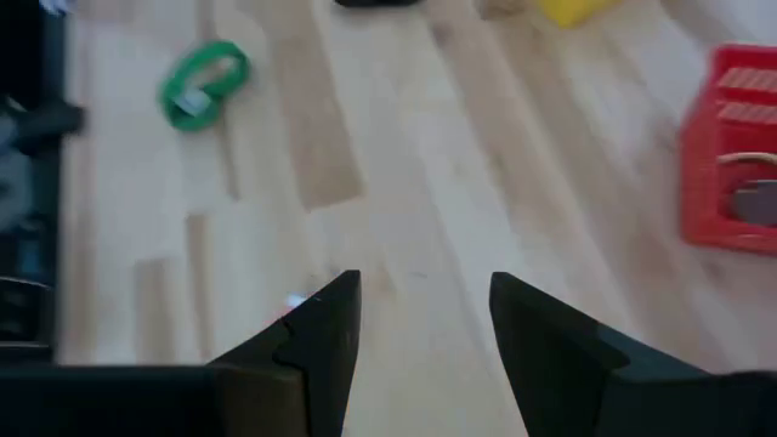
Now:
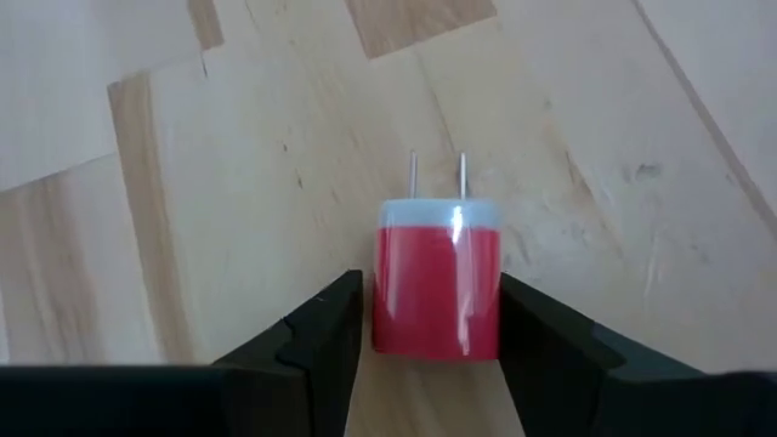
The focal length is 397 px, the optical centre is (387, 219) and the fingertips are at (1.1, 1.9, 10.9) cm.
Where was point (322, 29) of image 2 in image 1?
[286, 196]
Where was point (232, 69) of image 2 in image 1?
[244, 213]
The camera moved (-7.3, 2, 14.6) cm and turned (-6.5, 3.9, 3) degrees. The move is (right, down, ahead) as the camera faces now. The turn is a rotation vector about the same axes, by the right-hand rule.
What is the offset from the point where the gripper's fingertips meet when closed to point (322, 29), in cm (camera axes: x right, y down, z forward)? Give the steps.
In image 1: (286, 196)
Lens distortion: small
Corrected for the turn = (286, 196) rotated by (6.5, -3.9, -3) degrees = (253, 156)
Disparity in y = 156 - 29 = 127 px
Pixels from centre = 156 - 219 = -63 px
Depth = (focal length * move down - pixels from centre * move ahead) / disparity = (397 * 2 - (-63) * 14.6) / 127 = (794 - (-919.8)) / 127 = 1713.8 / 127 = 13.5 cm
Right of the camera = (x - centre x) * depth / focal length = (322 - 387) * 13.5 / 397 = -2.2 cm
Down from the camera = (y - centre y) * depth / focal length = (29 - 219) * 13.5 / 397 = -6.5 cm
From the fingertips = (right, down, depth) - fingertips = (-2.2, -6.5, 13.5) - (1.1, 1.9, 10.9) = (-3.3, -8.4, 2.6) cm
Between the fingers? no
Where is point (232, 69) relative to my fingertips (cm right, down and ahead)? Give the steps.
In image 1: (244, 213)
Lens distortion: small
Corrected for the turn = (244, 213) rotated by (6.5, -3.9, -3) degrees = (210, 175)
Disparity in y = 175 - 69 = 106 px
Pixels from centre = 175 - 219 = -44 px
Depth = (focal length * move down - pixels from centre * move ahead) / disparity = (397 * 2 - (-44) * 14.6) / 106 = (794 - (-642.4)) / 106 = 1436.4 / 106 = 13.6 cm
Right of the camera = (x - centre x) * depth / focal length = (232 - 387) * 13.6 / 397 = -5.3 cm
Down from the camera = (y - centre y) * depth / focal length = (69 - 219) * 13.6 / 397 = -5.1 cm
From the fingertips = (right, down, depth) - fingertips = (-5.3, -5.1, 13.6) - (1.1, 1.9, 10.9) = (-6.4, -7.0, 2.7) cm
Between the fingers? no
